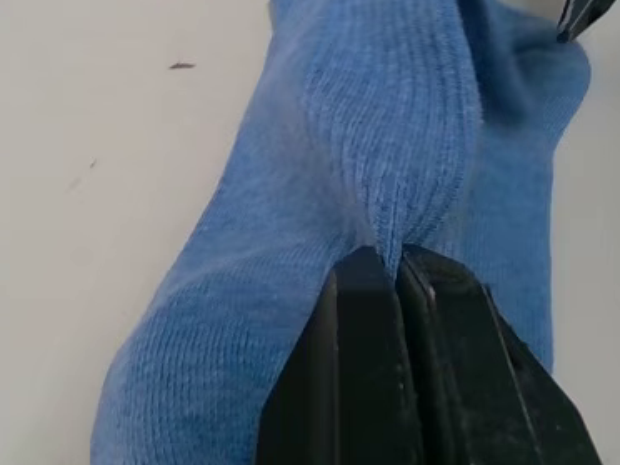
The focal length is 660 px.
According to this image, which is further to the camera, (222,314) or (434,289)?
(222,314)

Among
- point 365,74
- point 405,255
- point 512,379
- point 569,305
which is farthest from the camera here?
point 569,305

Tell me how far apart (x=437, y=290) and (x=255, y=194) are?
59 mm

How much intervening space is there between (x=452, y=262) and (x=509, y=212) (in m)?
0.073

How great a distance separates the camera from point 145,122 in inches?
7.14

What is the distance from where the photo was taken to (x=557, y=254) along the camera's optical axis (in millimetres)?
161

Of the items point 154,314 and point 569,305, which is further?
point 569,305

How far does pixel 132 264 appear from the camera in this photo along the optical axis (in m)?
0.152

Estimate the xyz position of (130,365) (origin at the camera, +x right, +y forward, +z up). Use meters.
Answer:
(-0.030, 0.110, -0.022)

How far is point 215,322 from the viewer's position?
10.5cm

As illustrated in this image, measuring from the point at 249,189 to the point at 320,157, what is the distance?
0.087 feet

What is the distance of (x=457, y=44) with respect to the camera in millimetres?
108

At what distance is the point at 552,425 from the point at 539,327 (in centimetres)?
8.2

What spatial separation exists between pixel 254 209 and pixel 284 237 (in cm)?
1.6

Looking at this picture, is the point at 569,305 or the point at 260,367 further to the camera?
the point at 569,305

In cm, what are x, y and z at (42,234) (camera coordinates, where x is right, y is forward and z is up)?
(-6.3, 15.7, 0.0)

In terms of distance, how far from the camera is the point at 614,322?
15.0 cm

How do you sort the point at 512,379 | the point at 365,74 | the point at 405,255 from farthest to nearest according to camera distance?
the point at 365,74 → the point at 405,255 → the point at 512,379

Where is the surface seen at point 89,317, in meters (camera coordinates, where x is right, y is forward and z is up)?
(-0.047, 0.143, -0.018)

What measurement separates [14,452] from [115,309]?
0.110 ft

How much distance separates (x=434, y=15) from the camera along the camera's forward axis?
0.110m

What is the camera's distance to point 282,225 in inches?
4.55

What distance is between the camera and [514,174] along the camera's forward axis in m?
0.160
